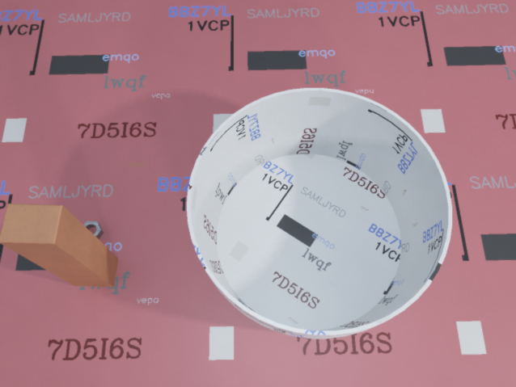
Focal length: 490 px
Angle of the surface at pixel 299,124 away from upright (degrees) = 7 deg
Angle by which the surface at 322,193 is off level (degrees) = 0 deg
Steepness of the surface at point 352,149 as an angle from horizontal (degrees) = 78 deg
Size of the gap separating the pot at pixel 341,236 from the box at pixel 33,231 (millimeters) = 73mm
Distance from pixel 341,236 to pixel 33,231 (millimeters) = 250mm
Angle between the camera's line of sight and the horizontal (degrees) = 68 deg
